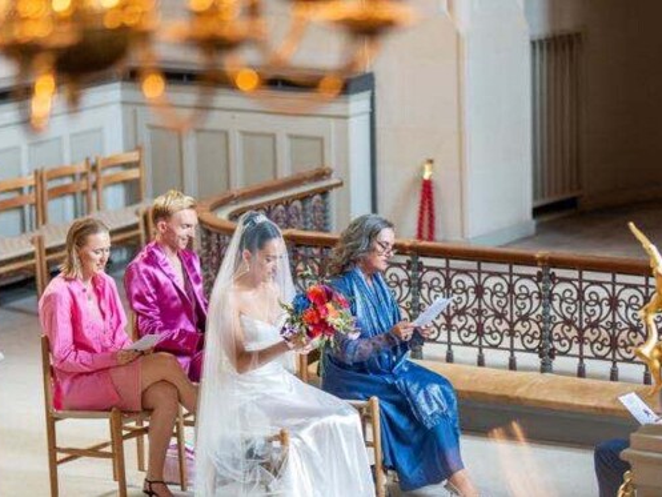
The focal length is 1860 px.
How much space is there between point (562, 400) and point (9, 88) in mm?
6120

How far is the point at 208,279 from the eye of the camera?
10.0m

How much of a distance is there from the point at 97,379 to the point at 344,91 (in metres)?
6.10

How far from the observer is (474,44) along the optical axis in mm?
13712

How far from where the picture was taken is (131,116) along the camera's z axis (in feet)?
48.0

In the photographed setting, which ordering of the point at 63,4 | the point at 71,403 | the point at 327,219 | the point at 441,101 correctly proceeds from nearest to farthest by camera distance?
1. the point at 63,4
2. the point at 71,403
3. the point at 327,219
4. the point at 441,101

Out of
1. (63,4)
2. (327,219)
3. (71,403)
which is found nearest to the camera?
(63,4)

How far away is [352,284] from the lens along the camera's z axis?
776 centimetres

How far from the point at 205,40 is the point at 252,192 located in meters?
8.05

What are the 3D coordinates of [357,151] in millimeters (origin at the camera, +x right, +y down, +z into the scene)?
(199, -726, 13901)

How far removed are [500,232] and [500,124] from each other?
2.70 feet

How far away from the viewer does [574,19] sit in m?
15.2

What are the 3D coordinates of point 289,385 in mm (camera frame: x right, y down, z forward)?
(-169, 563, 7666)

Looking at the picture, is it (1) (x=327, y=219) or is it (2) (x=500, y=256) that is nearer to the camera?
(2) (x=500, y=256)

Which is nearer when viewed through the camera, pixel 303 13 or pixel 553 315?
pixel 303 13

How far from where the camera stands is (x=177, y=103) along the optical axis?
14470 millimetres

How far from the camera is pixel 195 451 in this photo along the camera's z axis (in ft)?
25.4

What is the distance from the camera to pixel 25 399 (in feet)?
33.9

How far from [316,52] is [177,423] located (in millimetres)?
6359

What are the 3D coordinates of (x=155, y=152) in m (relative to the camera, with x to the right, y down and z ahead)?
(-1.38, -0.75, 14.70)

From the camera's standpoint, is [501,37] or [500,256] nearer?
[500,256]

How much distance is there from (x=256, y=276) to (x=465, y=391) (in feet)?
5.75

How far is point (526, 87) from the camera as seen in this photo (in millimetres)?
14337
